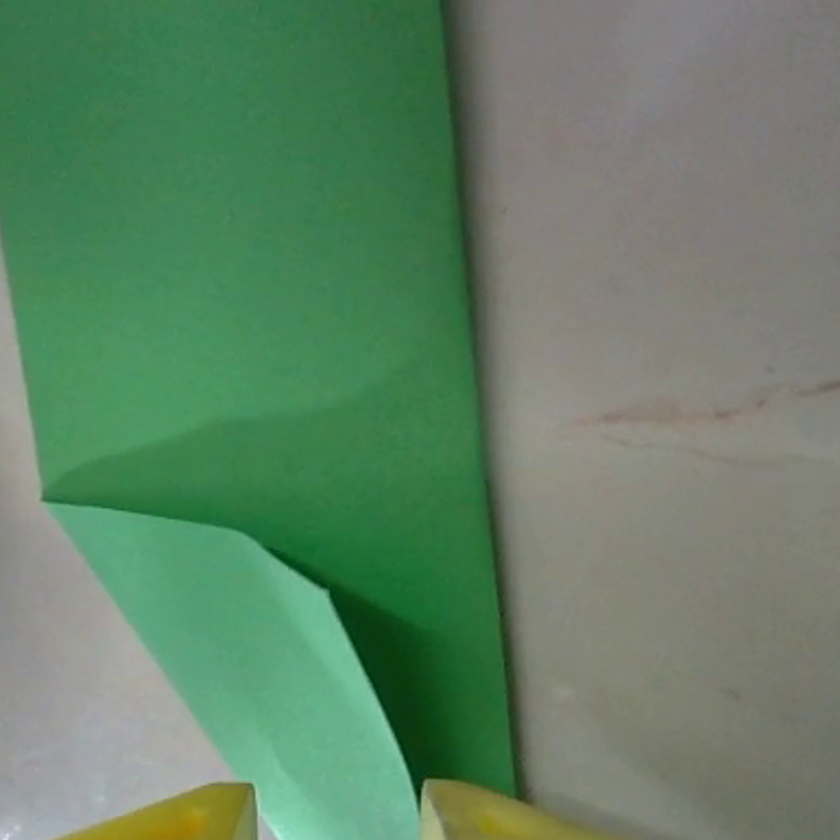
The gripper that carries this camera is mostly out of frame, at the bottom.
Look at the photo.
The sideways correction needed to align the end effector with the paper located at <228, 180> is 1.6 cm to the left.
From the wrist cam's viewpoint, getting the tool on the paper located at <228, 180> means going up.
